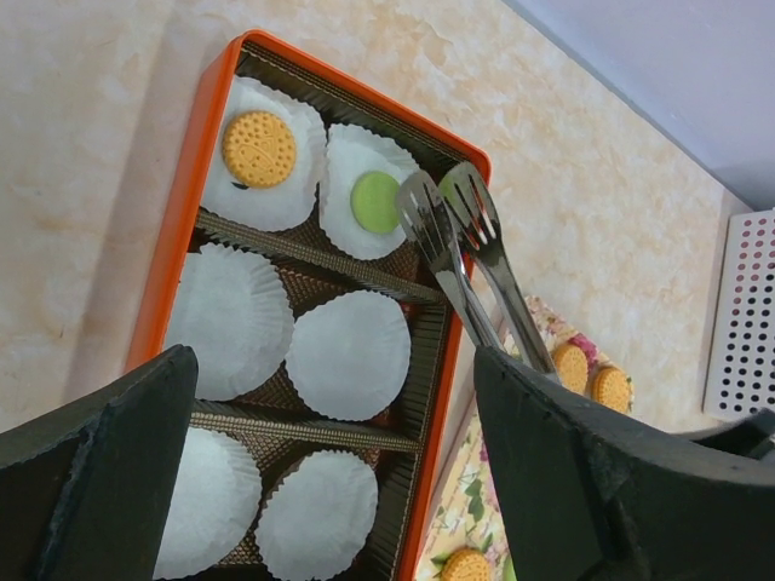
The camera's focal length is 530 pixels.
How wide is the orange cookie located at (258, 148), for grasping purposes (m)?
~0.048 m

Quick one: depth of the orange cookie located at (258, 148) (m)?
~0.329 m

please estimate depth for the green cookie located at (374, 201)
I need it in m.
~0.380 m

